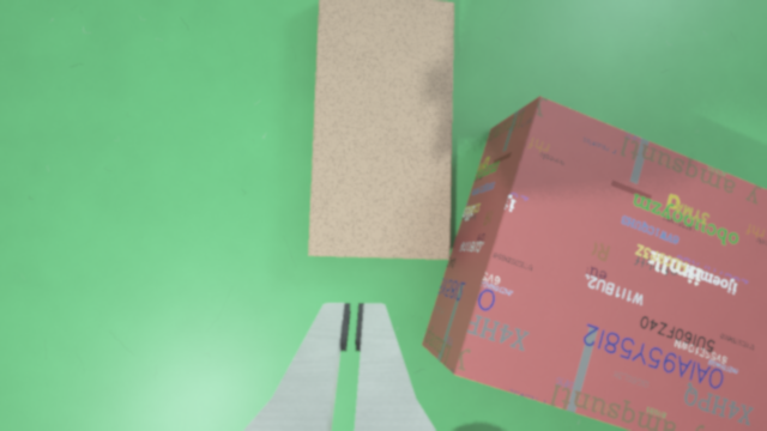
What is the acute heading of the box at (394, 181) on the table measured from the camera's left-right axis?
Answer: Approx. 88 degrees.
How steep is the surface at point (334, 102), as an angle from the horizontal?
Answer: Approx. 0 degrees.
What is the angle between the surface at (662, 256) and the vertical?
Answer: Approx. 90 degrees.
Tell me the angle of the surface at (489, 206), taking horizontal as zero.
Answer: Approx. 90 degrees.
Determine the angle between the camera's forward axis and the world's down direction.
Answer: Approx. 10 degrees.
